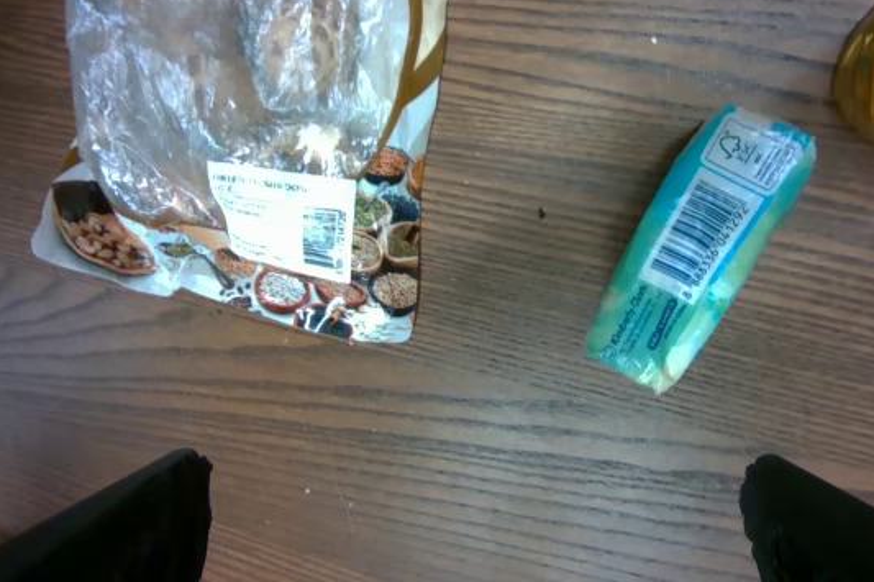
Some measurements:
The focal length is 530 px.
During a right-to-left gripper sweep in the camera's view, is the brown PanTree snack pouch reached after or before the gripper's present spot?
A) after
B) before

A)

For someone facing the lens head-on, which arm, left or right, would have to reach across their body to touch the brown PanTree snack pouch?
A) right
B) left

B)

